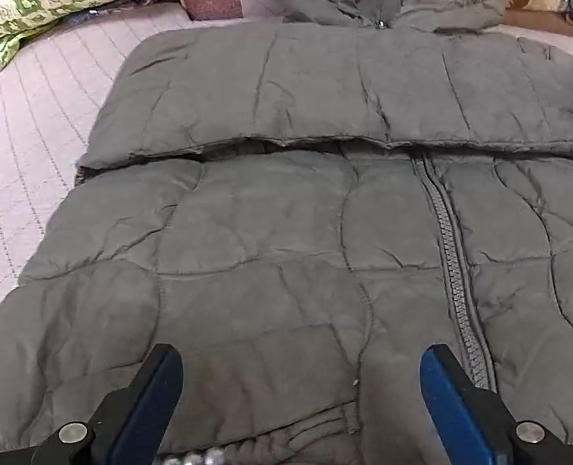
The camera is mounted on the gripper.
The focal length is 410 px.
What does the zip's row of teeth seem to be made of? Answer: Metal or plastic
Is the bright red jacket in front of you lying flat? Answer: The jacket in front of me is a dull grey, not bright red, and it is laid out fairly flat.
How far is it from pixel x=425, y=412 over to the grey puffer coat near x=396, y=265 (mm)? Answer: The distance from pixel x=425, y=412 to the grey puffer coat near x=396, y=265 is 76 millimetres.
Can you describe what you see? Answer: A grey padded jacket with a zip is spread out on a pale quilted surface, with patterned fabric at the top left and my two dark gripper fingers at the bottom.
